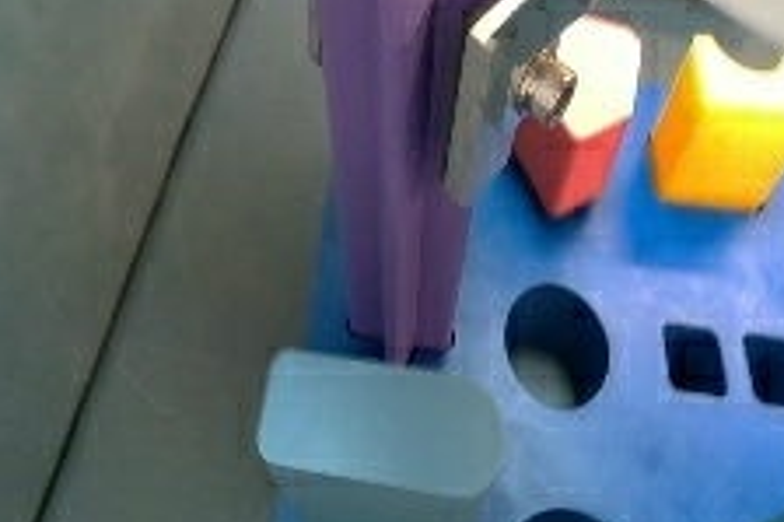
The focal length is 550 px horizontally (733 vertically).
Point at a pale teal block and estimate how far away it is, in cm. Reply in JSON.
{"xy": [379, 457], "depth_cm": 11.7}
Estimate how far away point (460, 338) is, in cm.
23.6
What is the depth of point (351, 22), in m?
0.127
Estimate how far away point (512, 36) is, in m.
0.104
